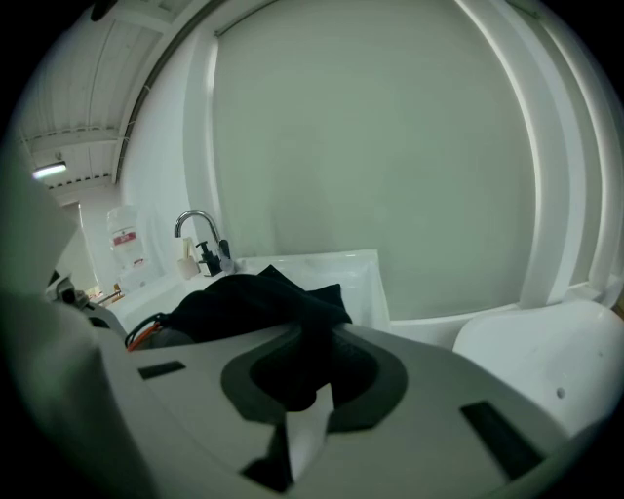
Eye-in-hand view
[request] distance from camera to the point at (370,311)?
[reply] approx. 9.7 in
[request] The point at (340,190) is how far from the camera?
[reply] approx. 19.9 in
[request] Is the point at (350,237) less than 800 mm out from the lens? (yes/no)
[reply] yes
